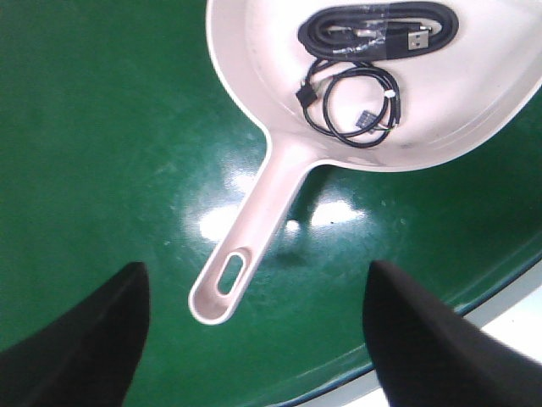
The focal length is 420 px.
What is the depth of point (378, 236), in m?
0.316
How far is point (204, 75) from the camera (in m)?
0.352
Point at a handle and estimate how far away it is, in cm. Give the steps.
Location: (289, 161)
Edge pixels: (200, 321), (299, 143)
Size in pixels = √((299 − 200)² + (321 − 143)²) = 204 px
Actual size ≈ 13.2 cm
Depth = focal length × actual size ÷ size in pixels = 420 × 13.2 ÷ 204 = 27.2 cm
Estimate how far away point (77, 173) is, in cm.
40.6
